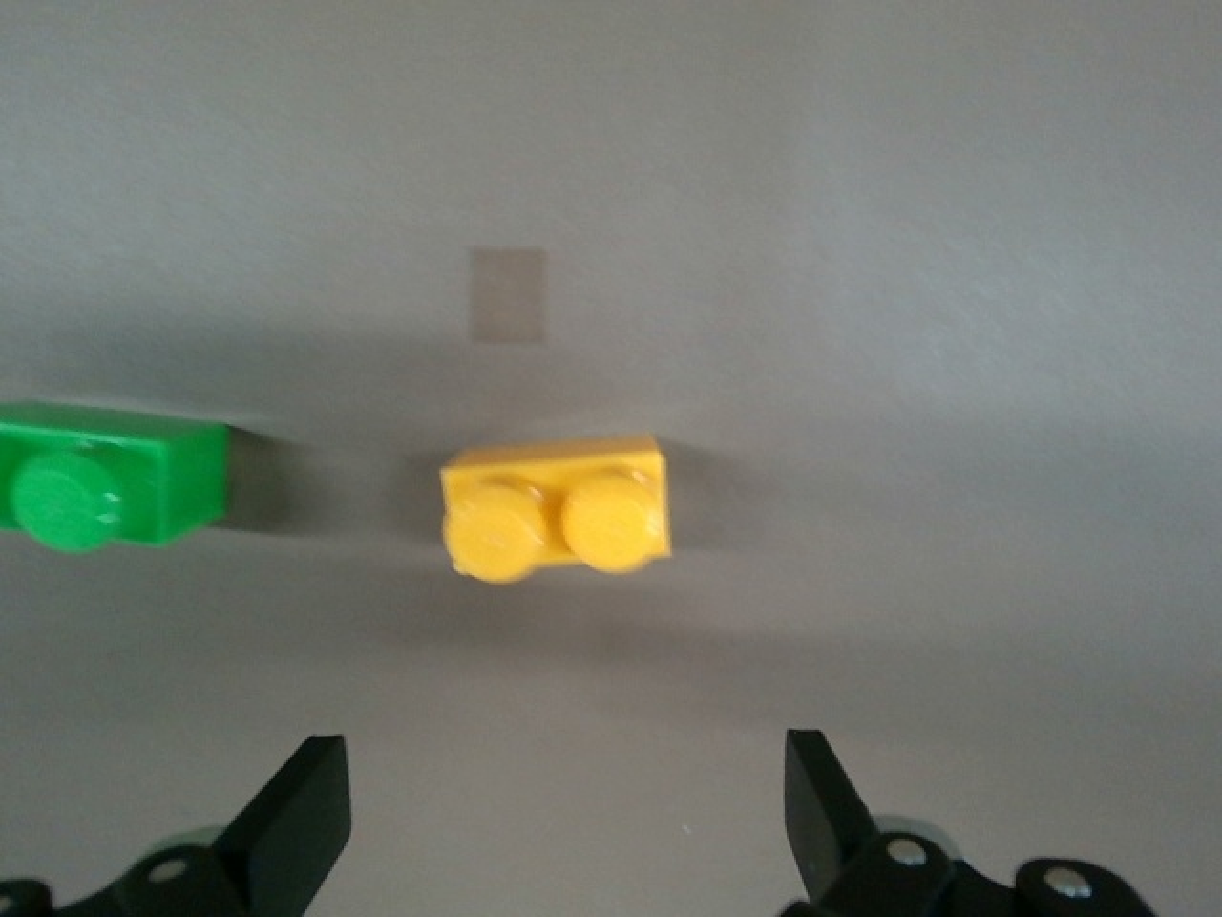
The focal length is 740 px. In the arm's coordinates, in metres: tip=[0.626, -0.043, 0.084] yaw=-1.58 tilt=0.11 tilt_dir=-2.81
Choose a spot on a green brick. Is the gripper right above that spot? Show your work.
Green brick: pixel (105, 478)
Where the gripper would land: (576, 595)
Error right in the image ~ -0.120 m
Error up in the image ~ 0.056 m
Image right, in the arm's axes = (cos(yaw), sin(yaw)) = (cos(-1.58), sin(-1.58)) = (-0.009, -1.000)
Image up, in the arm's axes = (-sin(yaw), cos(yaw)) = (1.000, -0.009)
Move = error right * image right + error up * image up = -0.120 * (-0.009, -1.000) + 0.056 * (1.000, -0.009) = (0.057, 0.119) m
Goal = tip + move = (0.626, -0.043) + (0.057, 0.119) = (0.683, 0.076) m
Distance to move = sqrt(0.057**2 + 0.119**2) = 0.132 m
Lined up (within 0.02 m)? 0.132 >= 0.02, so no
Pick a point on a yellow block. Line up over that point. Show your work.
Yellow block: pixel (558, 511)
Where the gripper would land: (576, 595)
Error right in the image ~ -0.003 m
Error up in the image ~ 0.041 m
Image right, in the arm's axes = (cos(yaw), sin(yaw)) = (cos(-1.58), sin(-1.58)) = (-0.009, -1.000)
Image up, in the arm's axes = (-sin(yaw), cos(yaw)) = (1.000, -0.009)
Move = error right * image right + error up * image up = -0.003 * (-0.009, -1.000) + 0.041 * (1.000, -0.009) = (0.041, 0.003) m
Goal = tip + move = (0.626, -0.043) + (0.041, 0.003) = (0.667, -0.040) m
Distance to move = sqrt(0.041**2 + 0.003**2) = 0.041 m
Lined up to begin with (within 0.02 m)? 0.041 >= 0.02, so no
